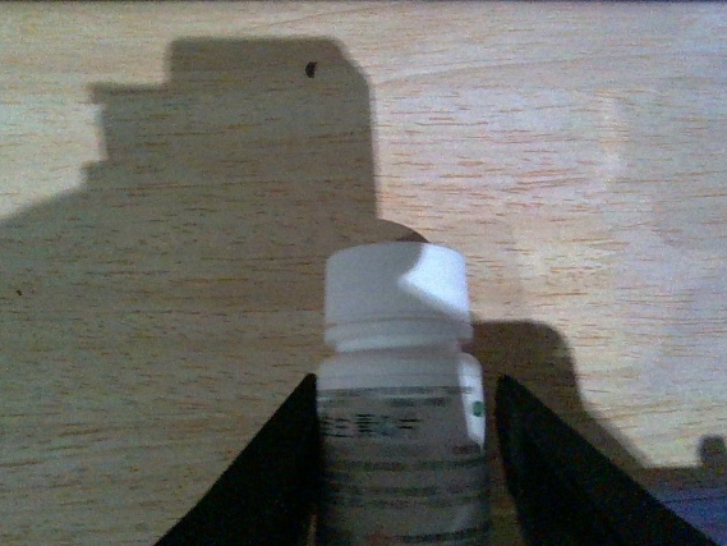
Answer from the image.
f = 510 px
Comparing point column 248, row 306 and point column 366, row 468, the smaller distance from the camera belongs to point column 366, row 468.
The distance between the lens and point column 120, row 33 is 12 centimetres.
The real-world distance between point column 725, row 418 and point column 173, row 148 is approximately 13 centimetres.
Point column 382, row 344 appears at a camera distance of 8 centimetres.
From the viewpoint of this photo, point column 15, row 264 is 11 centimetres away.
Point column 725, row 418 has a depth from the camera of 11 centimetres.
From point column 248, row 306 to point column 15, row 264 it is 5 centimetres.
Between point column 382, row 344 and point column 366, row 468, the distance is 2 centimetres.
